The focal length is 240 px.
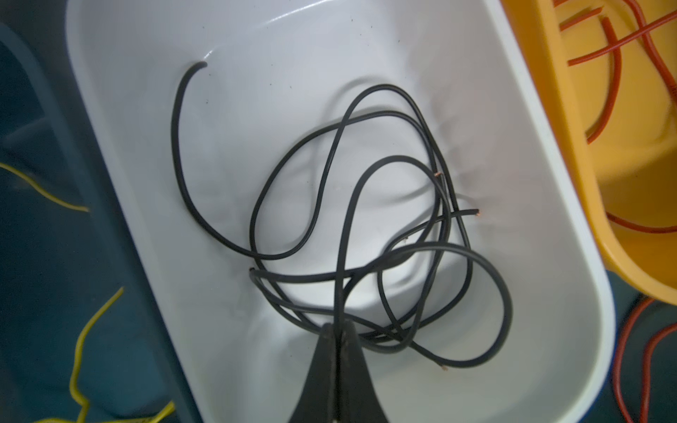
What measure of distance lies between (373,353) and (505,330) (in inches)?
2.86

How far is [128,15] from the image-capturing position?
10.6 centimetres

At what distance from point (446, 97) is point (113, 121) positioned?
15.8cm

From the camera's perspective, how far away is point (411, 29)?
0.137 metres

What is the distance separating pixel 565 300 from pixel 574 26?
169 mm

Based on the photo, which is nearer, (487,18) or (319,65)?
(487,18)

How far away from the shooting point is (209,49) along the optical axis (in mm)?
147

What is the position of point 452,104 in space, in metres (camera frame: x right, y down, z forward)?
(0.065, -0.051, 0.130)

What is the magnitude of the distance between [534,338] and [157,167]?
0.622 ft

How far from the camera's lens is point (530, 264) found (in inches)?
4.54

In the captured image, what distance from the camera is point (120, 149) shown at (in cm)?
9.4

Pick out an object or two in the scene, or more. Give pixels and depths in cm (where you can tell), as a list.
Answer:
- pale yellow cable [79,348]
- white bin [256,43]: 15.1 cm

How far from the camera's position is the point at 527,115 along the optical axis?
9.4 cm

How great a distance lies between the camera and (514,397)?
103 millimetres

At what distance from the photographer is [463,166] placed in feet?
0.457

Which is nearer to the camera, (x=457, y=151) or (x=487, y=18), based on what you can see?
(x=487, y=18)

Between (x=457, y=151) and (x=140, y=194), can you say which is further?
(x=457, y=151)

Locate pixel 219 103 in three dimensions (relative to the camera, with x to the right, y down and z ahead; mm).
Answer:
(-74, -60, 152)
